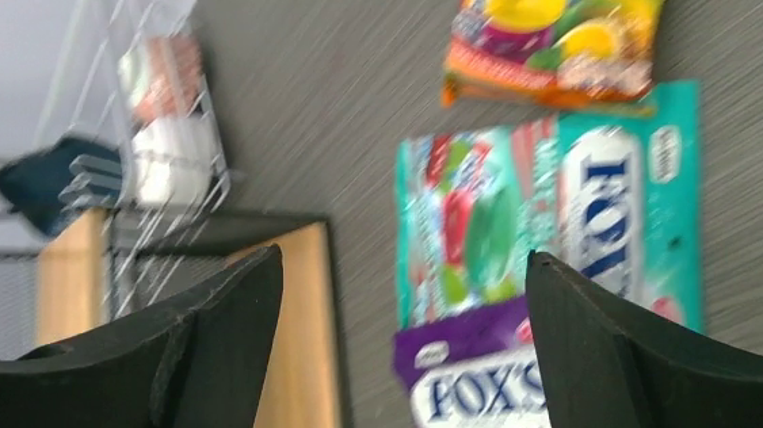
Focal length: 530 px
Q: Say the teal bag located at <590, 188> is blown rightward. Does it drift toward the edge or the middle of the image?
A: the edge
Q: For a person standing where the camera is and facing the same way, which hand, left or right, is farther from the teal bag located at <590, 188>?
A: left
